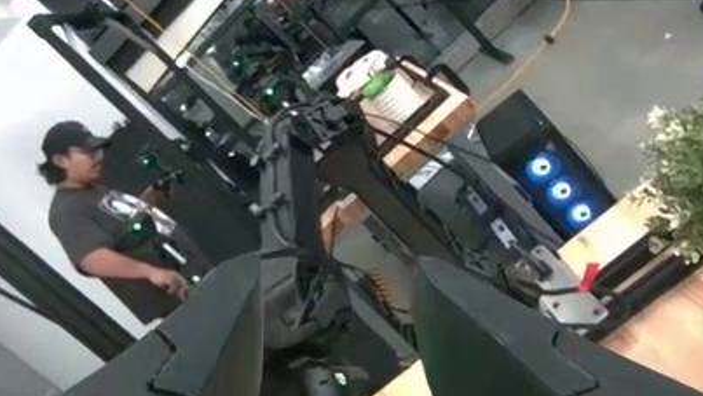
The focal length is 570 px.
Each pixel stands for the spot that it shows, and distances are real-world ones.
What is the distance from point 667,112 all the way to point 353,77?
1651mm

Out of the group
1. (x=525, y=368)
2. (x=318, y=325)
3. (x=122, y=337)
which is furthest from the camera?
(x=122, y=337)

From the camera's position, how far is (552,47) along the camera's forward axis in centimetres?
382.7

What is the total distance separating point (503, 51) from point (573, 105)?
4.933 ft

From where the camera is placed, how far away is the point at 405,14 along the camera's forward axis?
184.79 inches

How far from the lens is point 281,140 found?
502mm

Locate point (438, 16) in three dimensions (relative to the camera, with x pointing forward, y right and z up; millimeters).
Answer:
(4666, 702, 1483)

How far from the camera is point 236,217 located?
2049mm

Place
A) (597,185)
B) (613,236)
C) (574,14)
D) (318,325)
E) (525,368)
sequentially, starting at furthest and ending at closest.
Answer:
(574,14), (597,185), (613,236), (318,325), (525,368)

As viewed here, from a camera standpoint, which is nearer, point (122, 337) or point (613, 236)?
point (122, 337)

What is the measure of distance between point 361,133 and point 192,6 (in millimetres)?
4820

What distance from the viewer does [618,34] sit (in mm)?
3262

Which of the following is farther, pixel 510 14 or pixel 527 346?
pixel 510 14

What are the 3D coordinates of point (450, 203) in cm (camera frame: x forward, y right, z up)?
(264.1, 44.5, -2.1)

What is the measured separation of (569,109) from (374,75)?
1.582 metres

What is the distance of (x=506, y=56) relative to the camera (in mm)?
4339

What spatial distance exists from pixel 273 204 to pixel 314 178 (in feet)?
0.167

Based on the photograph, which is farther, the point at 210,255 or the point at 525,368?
the point at 210,255

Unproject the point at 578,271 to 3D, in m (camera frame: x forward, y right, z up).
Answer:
(0.782, 0.297, -0.096)

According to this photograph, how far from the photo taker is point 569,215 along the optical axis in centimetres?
201.1

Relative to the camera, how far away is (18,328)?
3.808m

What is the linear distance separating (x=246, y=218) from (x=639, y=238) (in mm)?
1502

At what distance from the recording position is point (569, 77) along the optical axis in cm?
332.7
